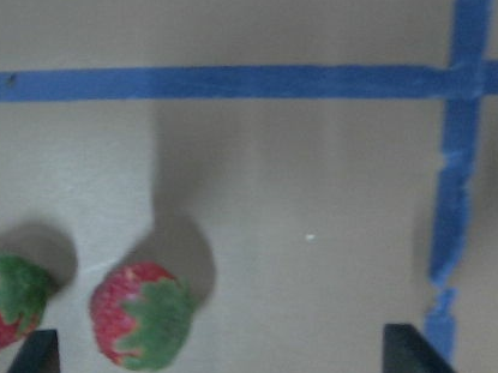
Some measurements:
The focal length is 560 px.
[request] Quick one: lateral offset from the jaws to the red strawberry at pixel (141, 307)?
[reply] Just about 2 cm left.
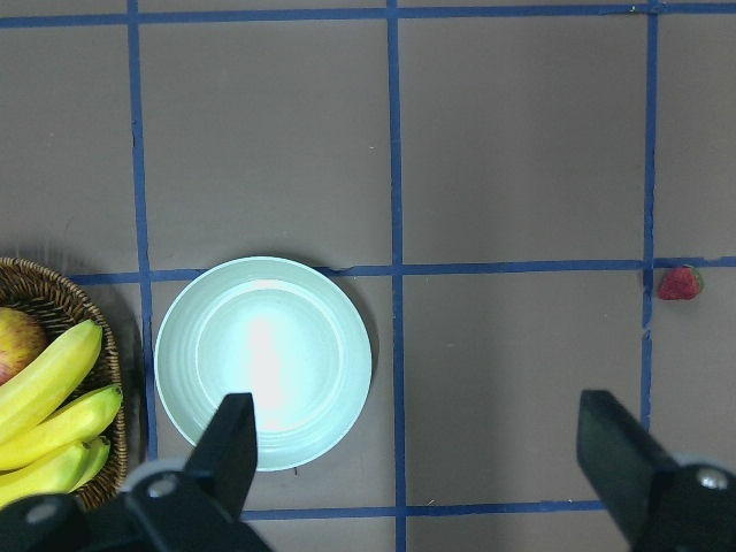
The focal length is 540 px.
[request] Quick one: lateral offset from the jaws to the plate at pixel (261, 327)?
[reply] Just about 13 cm left.
